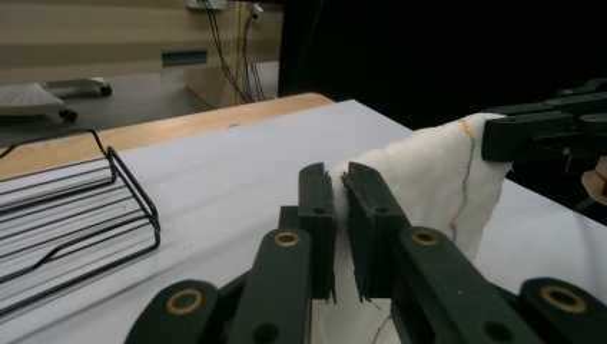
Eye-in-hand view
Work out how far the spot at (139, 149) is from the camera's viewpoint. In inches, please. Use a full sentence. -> From the lens, the spot at (139, 149) is about 14.8 in away.
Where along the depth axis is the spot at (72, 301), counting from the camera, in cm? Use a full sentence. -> The camera sees the spot at (72, 301) at a depth of 21.7 cm.
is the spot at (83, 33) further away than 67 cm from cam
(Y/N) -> Y
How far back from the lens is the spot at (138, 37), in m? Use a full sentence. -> In this image, the depth of the spot at (138, 37) is roughly 1.246 m.
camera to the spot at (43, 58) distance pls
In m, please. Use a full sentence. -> The spot at (43, 58) has a depth from the camera of 1.089 m.
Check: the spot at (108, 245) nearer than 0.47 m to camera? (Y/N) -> Y
